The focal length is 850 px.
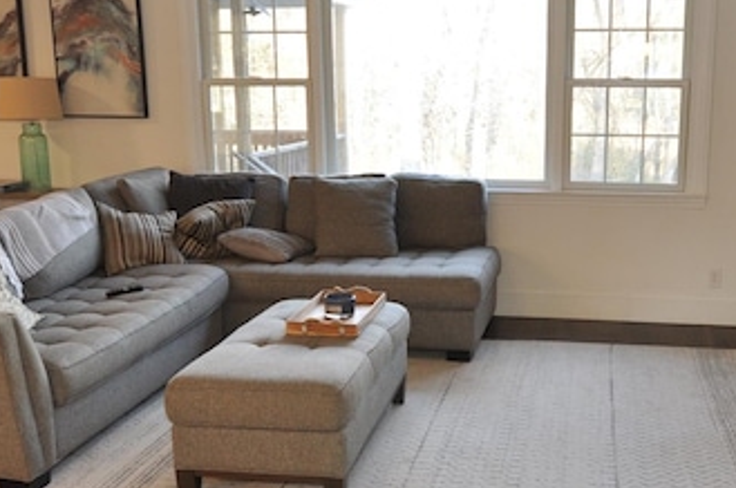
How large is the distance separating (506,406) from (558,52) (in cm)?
228

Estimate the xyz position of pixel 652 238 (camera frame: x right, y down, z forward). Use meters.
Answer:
(1.74, -0.04, 5.02)

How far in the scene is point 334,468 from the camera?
292 centimetres

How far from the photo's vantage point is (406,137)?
546cm

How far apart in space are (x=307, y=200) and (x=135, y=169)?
1.44 m

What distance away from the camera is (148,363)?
3923 millimetres

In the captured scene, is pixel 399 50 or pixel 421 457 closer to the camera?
pixel 421 457

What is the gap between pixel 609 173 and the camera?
16.6 feet

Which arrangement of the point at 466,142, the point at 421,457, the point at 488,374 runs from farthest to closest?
the point at 466,142, the point at 488,374, the point at 421,457

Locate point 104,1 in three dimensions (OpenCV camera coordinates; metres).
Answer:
(-1.66, -1.55, 5.70)

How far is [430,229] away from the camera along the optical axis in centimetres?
505

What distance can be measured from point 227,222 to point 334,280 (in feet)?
2.83

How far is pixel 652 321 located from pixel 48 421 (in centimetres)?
344

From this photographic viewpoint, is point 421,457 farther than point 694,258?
No

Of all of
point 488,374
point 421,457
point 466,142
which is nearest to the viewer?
point 421,457

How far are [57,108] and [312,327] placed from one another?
10.4 feet

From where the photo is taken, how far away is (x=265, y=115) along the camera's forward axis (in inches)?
223

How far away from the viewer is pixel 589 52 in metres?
4.99

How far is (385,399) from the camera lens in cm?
346

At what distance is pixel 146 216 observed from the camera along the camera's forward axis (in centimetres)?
489

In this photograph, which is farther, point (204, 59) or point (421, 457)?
point (204, 59)

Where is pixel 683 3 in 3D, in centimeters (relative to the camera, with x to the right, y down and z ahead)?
(185, -142, 479)

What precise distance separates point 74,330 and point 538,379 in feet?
6.95
